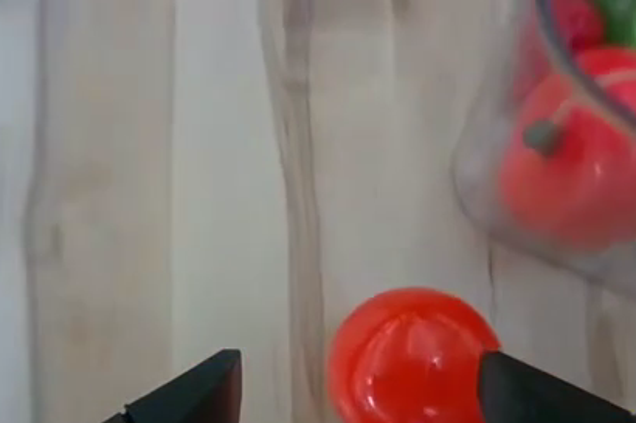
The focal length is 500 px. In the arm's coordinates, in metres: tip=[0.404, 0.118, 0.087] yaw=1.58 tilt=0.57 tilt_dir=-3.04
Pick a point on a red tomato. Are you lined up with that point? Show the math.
Red tomato: at (413, 374)
Where the gripper would land: (359, 377)
Error right in the picture ≈ 0.015 m
Error up in the picture ≈ 0.002 m
Picture right, in the arm's axes = (cos(yaw), sin(yaw)) = (cos(1.58), sin(1.58)) = (-0.009, 1.000)
Picture up, in the arm's axes = (-sin(yaw), cos(yaw)) = (-1.000, -0.009)
Move = error right × picture right + error up × picture up = 0.015 × (-0.009, 1.000) + 0.002 × (-1.000, -0.009) = (-0.002, 0.015) m
New position = tip + move = (0.404, 0.118) + (-0.002, 0.015) = (0.402, 0.133) m
Distance to move = √((-0.002)² + 0.015²) = 0.015 m
Lined up (within 0.02 m)? 0.015 < 0.02, so yes
